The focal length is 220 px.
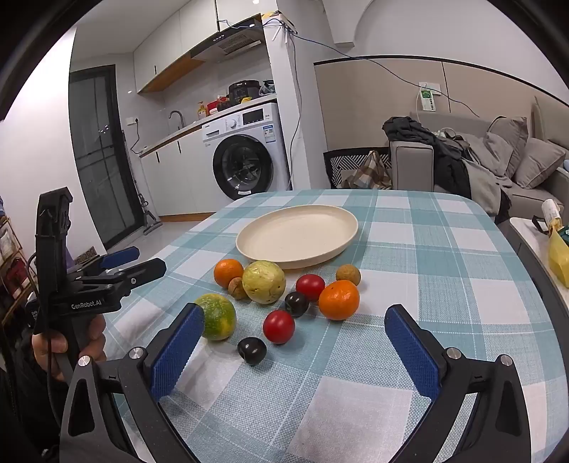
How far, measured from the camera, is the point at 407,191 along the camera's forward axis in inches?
19.55

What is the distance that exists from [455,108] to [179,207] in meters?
2.736

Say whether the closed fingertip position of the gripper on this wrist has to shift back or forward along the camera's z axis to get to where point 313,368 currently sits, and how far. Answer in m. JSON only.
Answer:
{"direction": "forward", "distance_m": 0.033}

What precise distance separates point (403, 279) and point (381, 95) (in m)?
1.706

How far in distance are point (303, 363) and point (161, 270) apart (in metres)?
0.156

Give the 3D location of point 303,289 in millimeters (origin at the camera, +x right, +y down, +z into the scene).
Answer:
(9, 45, 225)

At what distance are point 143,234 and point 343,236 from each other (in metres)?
2.527

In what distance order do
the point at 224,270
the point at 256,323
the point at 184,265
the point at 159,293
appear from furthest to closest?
the point at 184,265
the point at 159,293
the point at 224,270
the point at 256,323

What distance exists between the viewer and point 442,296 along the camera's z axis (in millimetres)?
196

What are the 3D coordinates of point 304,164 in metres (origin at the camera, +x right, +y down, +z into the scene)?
(0.063, -0.516, 1.300)

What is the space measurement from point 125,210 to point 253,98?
1.826 meters

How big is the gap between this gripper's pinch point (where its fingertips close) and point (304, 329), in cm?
8.6

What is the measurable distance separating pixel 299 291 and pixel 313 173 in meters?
1.305

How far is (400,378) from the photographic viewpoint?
0.440ft

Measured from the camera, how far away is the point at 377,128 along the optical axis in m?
1.466

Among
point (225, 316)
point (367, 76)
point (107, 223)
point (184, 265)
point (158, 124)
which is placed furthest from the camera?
point (158, 124)

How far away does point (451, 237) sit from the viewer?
0.287m

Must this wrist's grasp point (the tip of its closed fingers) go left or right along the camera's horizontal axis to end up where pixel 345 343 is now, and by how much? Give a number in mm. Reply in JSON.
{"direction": "right", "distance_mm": 44}

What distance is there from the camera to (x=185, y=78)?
1.739 metres

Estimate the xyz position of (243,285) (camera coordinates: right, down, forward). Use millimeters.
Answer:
(-56, 42, 231)

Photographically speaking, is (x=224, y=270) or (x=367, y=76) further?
(x=367, y=76)

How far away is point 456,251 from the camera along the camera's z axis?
0.255 meters

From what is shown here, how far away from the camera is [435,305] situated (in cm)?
18.9

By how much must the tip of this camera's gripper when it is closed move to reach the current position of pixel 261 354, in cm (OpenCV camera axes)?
(-2.9, 5.4, 3.7)

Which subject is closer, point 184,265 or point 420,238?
point 420,238

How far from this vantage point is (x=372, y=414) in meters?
0.115

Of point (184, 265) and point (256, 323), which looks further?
point (184, 265)
